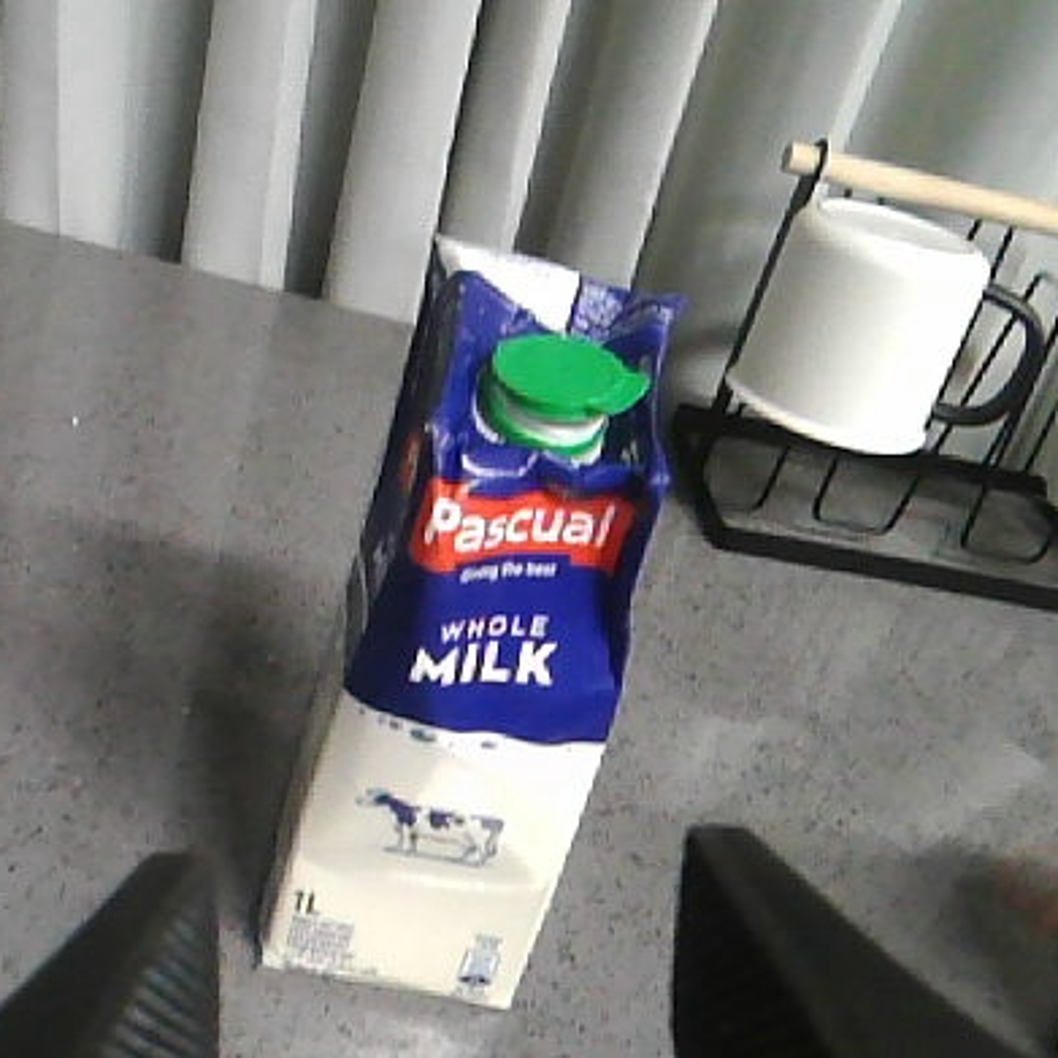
breadth of the cup @ (872, 296) (metres)	0.129
estimated depth of the cup @ (872, 296) (metres)	0.568
